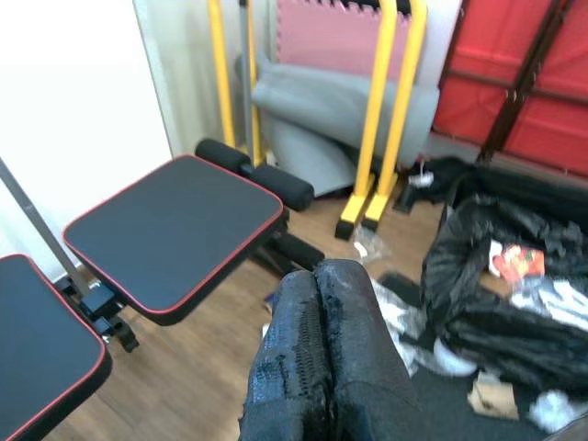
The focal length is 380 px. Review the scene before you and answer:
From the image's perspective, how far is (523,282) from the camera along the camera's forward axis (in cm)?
86.7

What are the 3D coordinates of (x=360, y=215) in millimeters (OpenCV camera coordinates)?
(189, -16, 1193)

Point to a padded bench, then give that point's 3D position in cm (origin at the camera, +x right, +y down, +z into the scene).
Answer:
(175, 229), at (-19.0, 1.3, 55.5)

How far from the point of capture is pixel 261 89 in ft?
3.652

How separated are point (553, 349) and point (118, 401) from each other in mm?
921

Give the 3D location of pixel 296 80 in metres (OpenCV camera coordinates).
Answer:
(-0.016, -0.422, 1.114)

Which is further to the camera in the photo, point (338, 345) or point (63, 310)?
point (63, 310)

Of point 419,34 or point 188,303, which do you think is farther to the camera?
point 419,34

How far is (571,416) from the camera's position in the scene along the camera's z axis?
2.475ft

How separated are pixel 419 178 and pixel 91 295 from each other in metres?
1.051

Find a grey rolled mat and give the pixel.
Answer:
(322, 111)

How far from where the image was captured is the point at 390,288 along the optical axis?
3.308 feet

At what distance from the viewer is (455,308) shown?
77.3 cm

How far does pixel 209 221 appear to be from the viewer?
0.563 meters

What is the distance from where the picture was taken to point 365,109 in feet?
3.528

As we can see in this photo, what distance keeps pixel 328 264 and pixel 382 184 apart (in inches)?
44.54

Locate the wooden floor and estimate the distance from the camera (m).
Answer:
(208,368), 0.856 m

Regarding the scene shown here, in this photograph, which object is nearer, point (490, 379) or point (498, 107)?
point (490, 379)

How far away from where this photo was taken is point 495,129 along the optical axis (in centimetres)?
108.9

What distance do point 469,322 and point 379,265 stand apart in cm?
31.1
